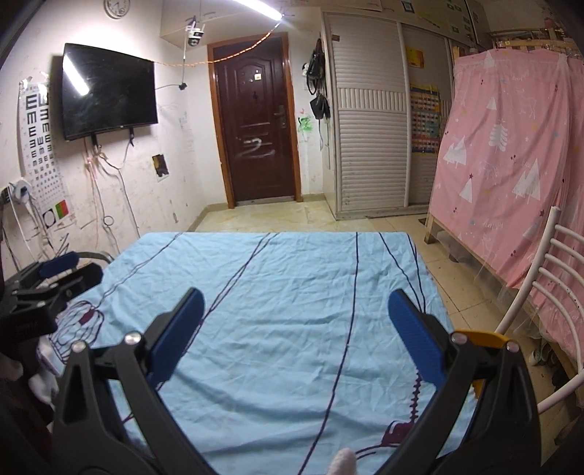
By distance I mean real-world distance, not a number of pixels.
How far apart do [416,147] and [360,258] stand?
6.927 ft

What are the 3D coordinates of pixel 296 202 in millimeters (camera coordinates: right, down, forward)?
(11, -328, 2686)

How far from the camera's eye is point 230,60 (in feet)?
6.417

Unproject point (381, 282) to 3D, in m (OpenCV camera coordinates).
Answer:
(0.115, 0.070, 0.280)

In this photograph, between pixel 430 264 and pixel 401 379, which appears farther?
pixel 430 264

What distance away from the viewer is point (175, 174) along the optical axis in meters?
1.907

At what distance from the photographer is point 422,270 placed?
28.9cm

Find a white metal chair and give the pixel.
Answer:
(525, 287)

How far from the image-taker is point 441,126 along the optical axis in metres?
1.794

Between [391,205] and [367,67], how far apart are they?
1.365m

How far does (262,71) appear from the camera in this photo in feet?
6.750

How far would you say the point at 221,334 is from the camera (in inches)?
8.82

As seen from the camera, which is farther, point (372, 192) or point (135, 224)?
point (372, 192)

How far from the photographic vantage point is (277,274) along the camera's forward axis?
31.6cm

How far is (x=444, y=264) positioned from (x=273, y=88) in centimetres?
241.6

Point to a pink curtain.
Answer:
(511, 164)

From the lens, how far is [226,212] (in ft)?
8.606

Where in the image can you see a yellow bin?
(482, 337)

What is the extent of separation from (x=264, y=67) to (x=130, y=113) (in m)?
1.629
